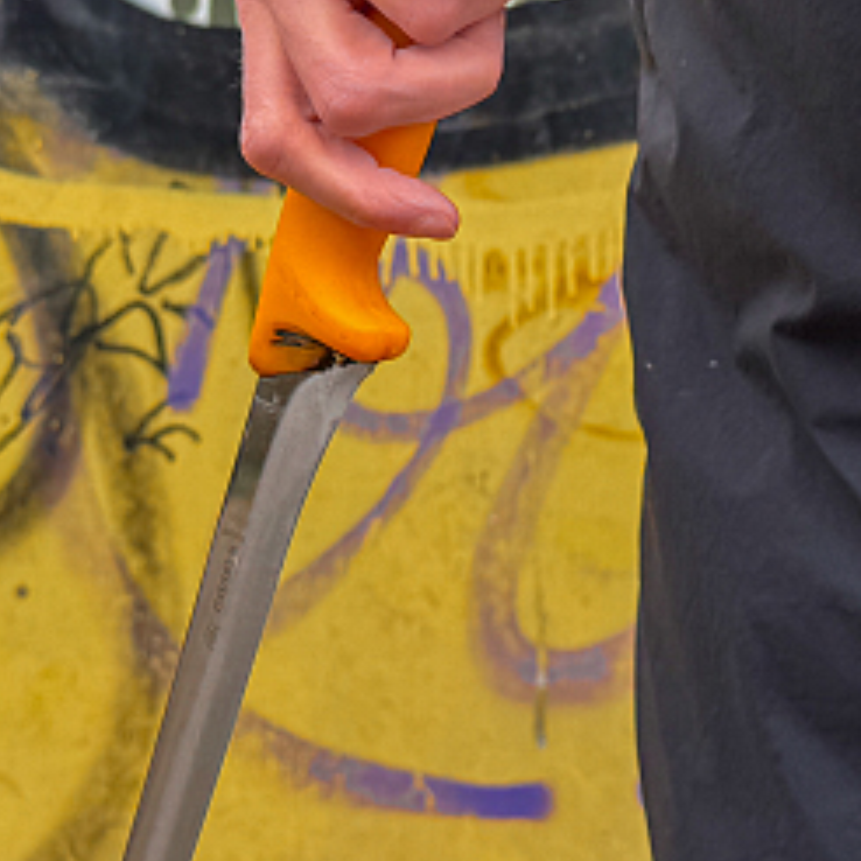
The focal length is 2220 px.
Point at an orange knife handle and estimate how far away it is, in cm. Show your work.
Position in the image: (334, 274)
Endpoints: (285, 372), (400, 127)
Span in the image = sqrt((400 - 285)**2 + (372 - 127)**2) = 271 px
True span ~ 6.7 cm
Distance from the camera = focal length * true span / span in the image = 2220 * 6.7 / 271 = 54.9 cm
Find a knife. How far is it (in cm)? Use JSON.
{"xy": [253, 540], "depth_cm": 57.2}
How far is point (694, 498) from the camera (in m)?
0.545
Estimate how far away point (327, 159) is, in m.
0.500
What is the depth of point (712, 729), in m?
0.541
